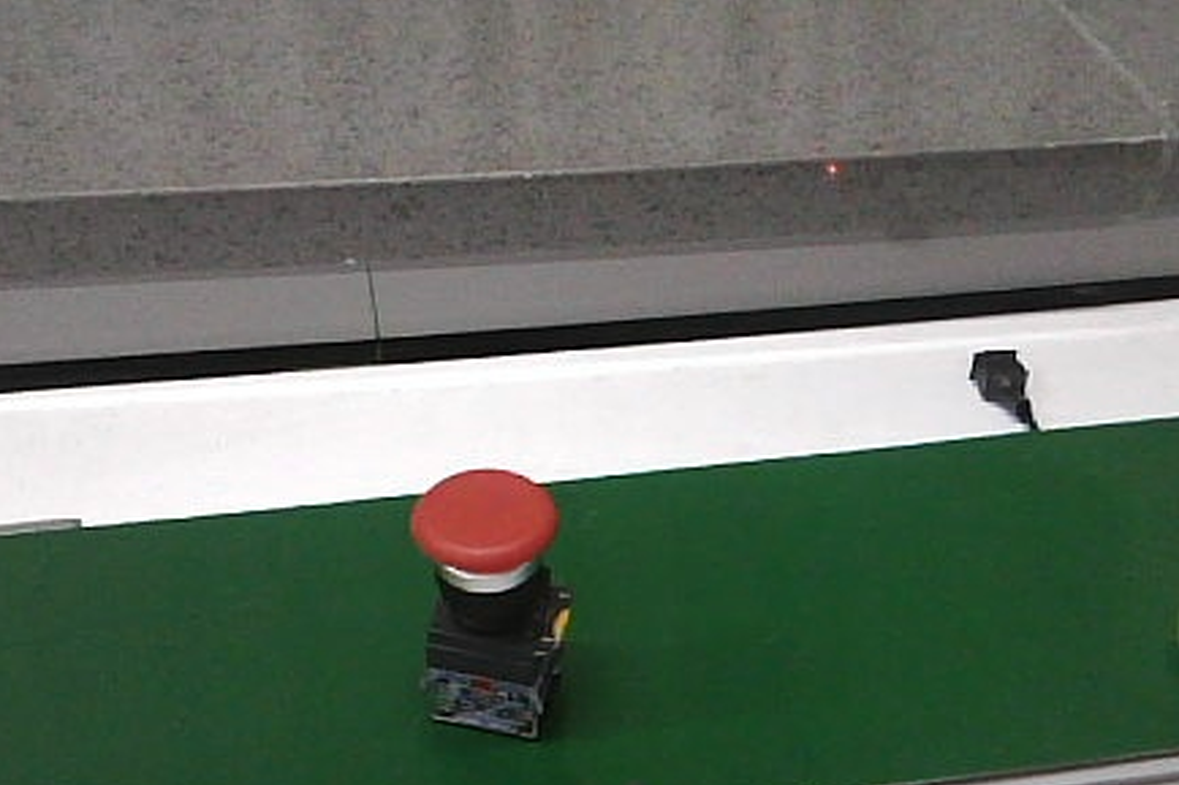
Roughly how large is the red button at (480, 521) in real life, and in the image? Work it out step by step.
True size ≈ 3.8 cm
Edges: (411, 521), (558, 521)
Size in the image = 558 - 411 = 147 px
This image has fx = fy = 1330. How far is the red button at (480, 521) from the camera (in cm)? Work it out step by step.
Depth = focal length × true size / size in the image = 1330 × 3.8 / 147 = 34.4 cm
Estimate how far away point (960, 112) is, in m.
0.62
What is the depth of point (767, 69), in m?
0.65
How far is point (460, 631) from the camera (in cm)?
36.6
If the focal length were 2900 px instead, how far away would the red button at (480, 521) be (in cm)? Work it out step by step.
Depth = focal length × true size / size in the image = 2900 × 3.8 / 147 = 75.0 cm
